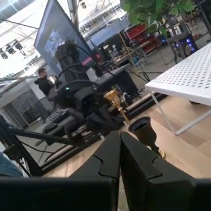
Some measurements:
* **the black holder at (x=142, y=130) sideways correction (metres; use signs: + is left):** -0.039
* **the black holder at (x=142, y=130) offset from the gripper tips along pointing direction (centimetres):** 11.7
